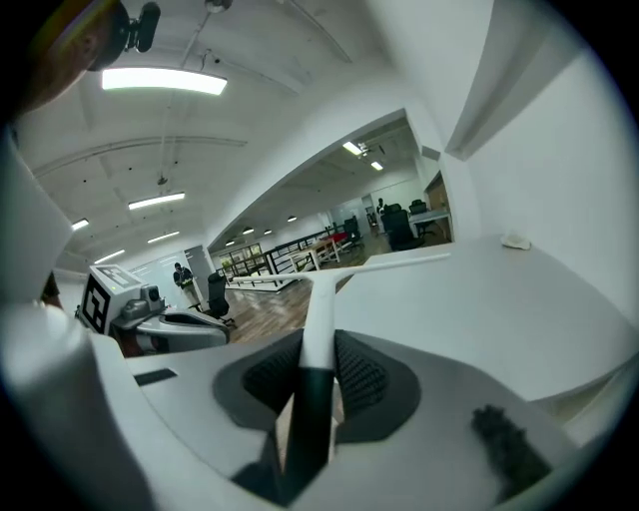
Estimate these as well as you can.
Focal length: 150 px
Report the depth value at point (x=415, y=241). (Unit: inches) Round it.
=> approximately 92 inches
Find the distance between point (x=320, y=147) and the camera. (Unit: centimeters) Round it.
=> approximately 186 centimeters
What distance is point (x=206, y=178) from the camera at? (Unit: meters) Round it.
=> approximately 3.27 meters
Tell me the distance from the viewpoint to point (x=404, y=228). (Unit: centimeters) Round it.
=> approximately 257 centimeters
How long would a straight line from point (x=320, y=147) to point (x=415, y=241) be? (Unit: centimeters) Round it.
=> approximately 213 centimeters
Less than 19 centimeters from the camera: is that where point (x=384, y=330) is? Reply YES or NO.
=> NO
